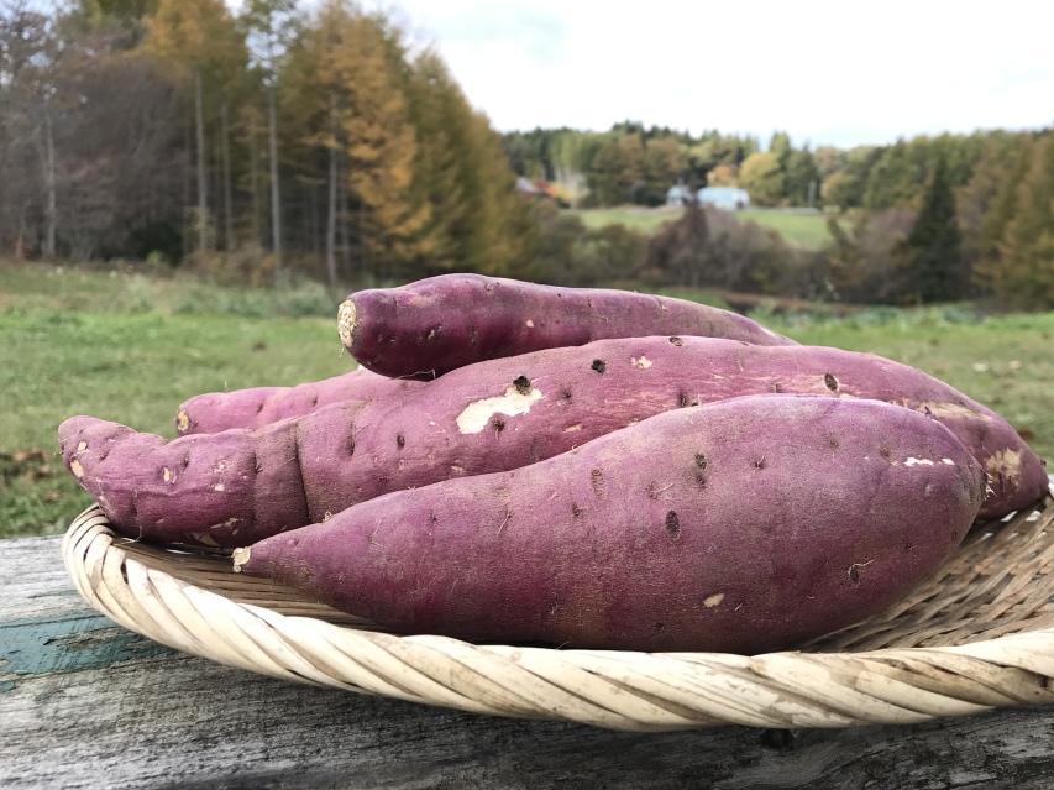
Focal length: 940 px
What's the range from the camera to the elongated sweet potato near (489, 433)?
=> 12.3 in
Please tell me the depth of the pile of sweet potatoes near (571, 475) as seen from the camera.
=> 10.6 in
At what distance from the camera does the spot at pixel (725, 519) appear?
=> 9.8 in
What is the distance between the camera and the spot at pixel (786, 362)?
=> 13.3 in
Looking at this photo, what's the depth of the spot at pixel (730, 424)?
=> 10.6 in
